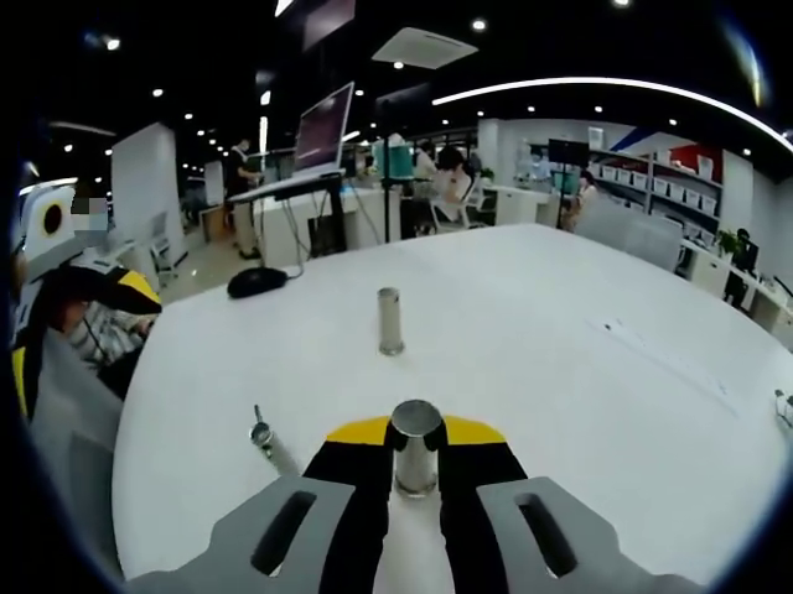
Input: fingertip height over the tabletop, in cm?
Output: 5.1 centimeters
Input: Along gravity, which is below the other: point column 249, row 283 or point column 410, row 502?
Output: point column 410, row 502
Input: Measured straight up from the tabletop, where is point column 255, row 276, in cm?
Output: 2.8 centimeters
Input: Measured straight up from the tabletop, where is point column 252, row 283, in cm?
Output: 2.1 centimeters
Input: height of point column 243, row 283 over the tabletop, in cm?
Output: 2.4 centimeters
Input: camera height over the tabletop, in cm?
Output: 16.4 centimeters
